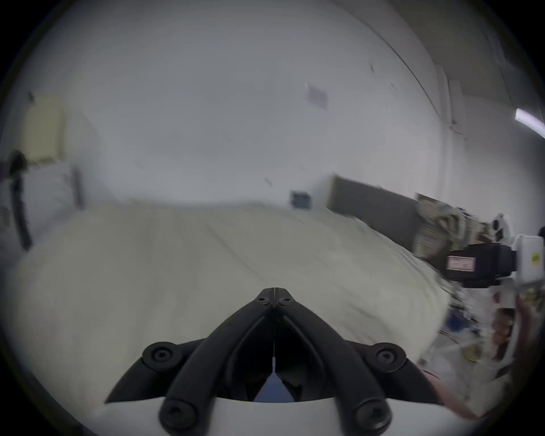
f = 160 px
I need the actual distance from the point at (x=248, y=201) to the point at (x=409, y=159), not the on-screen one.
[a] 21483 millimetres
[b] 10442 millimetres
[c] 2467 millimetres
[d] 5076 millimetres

c

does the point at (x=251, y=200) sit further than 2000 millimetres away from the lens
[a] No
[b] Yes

a

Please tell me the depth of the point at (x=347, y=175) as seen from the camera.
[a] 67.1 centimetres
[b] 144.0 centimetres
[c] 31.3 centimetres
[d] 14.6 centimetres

b

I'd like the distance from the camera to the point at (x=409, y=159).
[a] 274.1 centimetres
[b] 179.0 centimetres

b

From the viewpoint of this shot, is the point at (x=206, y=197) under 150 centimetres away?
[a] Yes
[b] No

a

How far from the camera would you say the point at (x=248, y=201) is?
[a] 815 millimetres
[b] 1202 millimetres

b

